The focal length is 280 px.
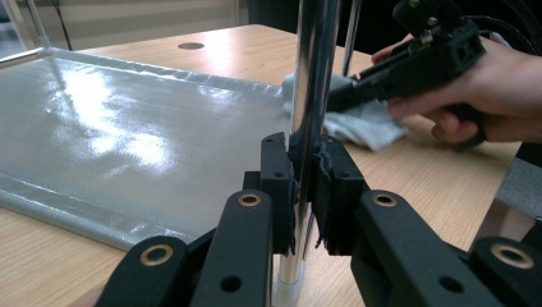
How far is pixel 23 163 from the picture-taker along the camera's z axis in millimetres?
231

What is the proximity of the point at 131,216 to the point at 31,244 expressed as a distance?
0.06 m

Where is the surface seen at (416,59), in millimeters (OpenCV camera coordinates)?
(114, -74, 217)

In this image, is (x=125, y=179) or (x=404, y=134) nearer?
(x=125, y=179)

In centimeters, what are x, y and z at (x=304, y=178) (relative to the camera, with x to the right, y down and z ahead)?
(1.2, 0.9, 9.6)

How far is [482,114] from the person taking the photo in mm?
241

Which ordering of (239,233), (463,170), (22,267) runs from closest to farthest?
(239,233) → (22,267) → (463,170)

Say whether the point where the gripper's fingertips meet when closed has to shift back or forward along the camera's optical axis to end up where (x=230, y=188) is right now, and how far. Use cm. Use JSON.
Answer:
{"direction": "forward", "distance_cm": 10.7}

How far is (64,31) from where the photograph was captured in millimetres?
1296

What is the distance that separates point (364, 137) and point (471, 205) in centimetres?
10.1

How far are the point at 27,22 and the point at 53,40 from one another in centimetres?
10.3

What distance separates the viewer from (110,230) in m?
0.18

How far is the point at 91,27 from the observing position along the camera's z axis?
136.5 cm

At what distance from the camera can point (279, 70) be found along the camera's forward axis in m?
0.44

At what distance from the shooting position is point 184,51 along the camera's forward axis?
502mm

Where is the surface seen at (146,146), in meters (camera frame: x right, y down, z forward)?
(-0.116, -0.007, 0.258)

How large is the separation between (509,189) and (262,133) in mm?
1374

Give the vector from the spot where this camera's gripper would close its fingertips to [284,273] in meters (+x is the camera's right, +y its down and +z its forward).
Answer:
(-0.004, 0.051, 0.010)

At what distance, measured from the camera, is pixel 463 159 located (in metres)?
0.27

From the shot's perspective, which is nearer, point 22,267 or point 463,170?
point 22,267

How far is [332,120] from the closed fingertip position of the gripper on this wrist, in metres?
0.18

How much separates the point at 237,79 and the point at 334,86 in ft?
0.52

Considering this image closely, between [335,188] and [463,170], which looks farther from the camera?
[463,170]

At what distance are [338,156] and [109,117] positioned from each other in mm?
290

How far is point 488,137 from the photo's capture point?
24.8 centimetres

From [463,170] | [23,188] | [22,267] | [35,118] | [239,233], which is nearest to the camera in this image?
[239,233]

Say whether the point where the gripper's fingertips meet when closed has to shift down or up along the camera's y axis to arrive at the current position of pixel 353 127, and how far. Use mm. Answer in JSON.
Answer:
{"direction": "up", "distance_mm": 28}
